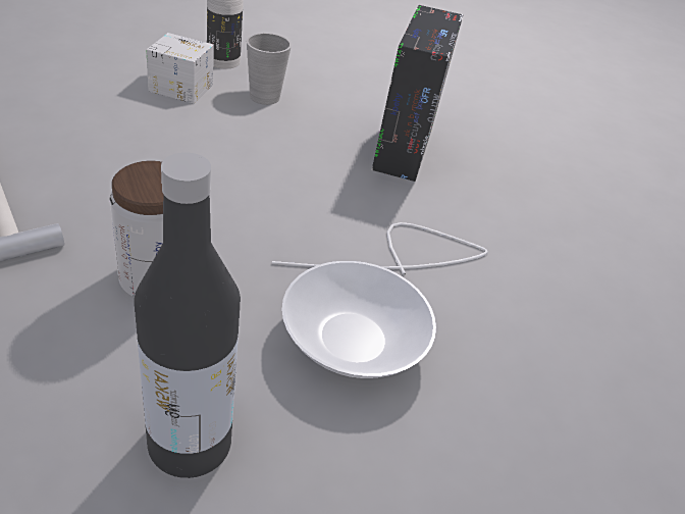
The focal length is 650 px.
Figure out whether the bowl at pixel (359,319) or the box at pixel (416,91) is nearer the camera.
Between the bowl at pixel (359,319) and the box at pixel (416,91), the nearer to the camera turns out to be the bowl.
Straight-line distance, the spot at pixel (87,357) to the box at pixel (416,91)? Roughly is fine.
The 3D distance between the spot at pixel (87,357) and the box at pixel (416,91) comes to 0.52 metres.
The spot at pixel (455,27) or the spot at pixel (87,357), farther from camera?
For the spot at pixel (455,27) versus the spot at pixel (87,357), the deeper object is the spot at pixel (455,27).
Which is more close to camera, the spot at pixel (309,261) or the spot at pixel (266,92)?
The spot at pixel (309,261) and the spot at pixel (266,92) differ in depth, and the closer of them is the spot at pixel (309,261).
